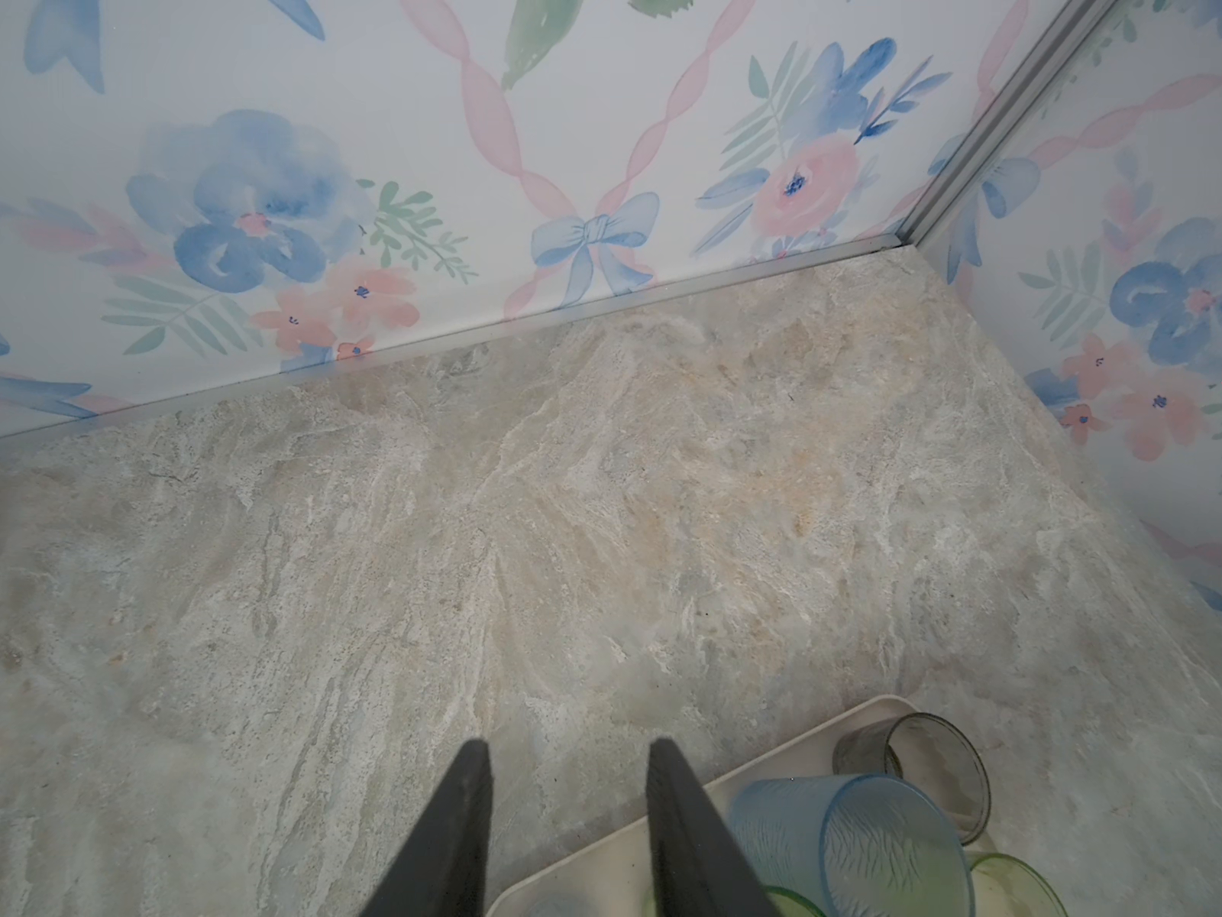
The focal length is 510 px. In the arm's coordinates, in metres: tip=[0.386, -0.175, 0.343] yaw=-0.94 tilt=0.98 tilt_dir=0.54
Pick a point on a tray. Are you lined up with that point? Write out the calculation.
Tray: pixel (603, 873)
Spot straight below the gripper: (521, 768)
Gap right in the picture ≈ 0.060 m
Gap up in the picture ≈ -0.061 m
Picture right, in the arm's axes = (cos(yaw), sin(yaw)) = (cos(-0.94), sin(-0.94)) = (0.590, -0.808)
Picture up, in the arm's axes = (-sin(yaw), cos(yaw)) = (0.808, 0.590)
Move = gap right · picture right + gap up · picture up = 0.060 · (0.590, -0.808) + (-0.061) · (0.808, 0.590) = (-0.014, -0.084) m
Target = tip + move = (0.386, -0.175) + (-0.014, -0.084) = (0.372, -0.259) m
Length of the move = √((-0.014)² + (-0.084)²) = 0.085 m
Lined up (within 0.02 m)? 0.085 ≥ 0.02, so no
